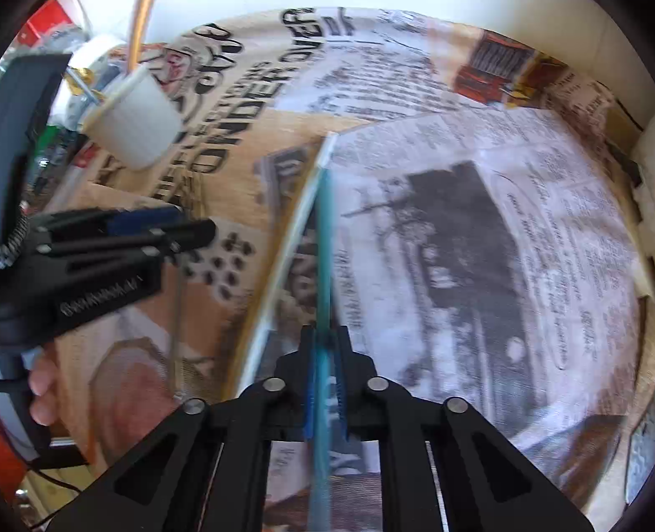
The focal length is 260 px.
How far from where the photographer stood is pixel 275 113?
0.189m

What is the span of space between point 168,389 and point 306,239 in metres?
0.132

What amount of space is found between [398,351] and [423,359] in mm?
14

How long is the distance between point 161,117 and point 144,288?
0.202 metres

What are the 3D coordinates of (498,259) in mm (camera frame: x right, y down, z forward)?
(96, -4, 122)

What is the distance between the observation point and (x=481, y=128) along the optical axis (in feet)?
0.503

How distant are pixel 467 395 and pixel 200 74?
1.492 feet

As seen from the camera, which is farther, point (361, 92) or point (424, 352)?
point (361, 92)

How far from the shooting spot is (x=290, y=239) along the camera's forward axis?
0.461 ft

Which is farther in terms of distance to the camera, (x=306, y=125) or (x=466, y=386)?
(x=306, y=125)

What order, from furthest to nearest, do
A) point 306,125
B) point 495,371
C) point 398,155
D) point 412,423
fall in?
point 306,125
point 398,155
point 495,371
point 412,423

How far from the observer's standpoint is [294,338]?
12.7 centimetres

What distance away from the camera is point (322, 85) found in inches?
7.63

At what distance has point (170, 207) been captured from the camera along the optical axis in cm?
15.5

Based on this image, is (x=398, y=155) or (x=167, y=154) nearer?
(x=398, y=155)

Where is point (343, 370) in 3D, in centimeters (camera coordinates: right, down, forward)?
(0.6, 3.6, 8.4)

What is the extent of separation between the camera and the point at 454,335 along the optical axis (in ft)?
0.377

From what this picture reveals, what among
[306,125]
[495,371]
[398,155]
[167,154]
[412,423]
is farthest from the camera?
[167,154]

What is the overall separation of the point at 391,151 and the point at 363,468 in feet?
0.623

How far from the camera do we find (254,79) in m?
0.220

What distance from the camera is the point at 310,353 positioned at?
3.62 inches

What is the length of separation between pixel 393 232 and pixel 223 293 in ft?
0.340

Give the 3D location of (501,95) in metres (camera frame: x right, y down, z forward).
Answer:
(0.169, -0.165, 0.165)
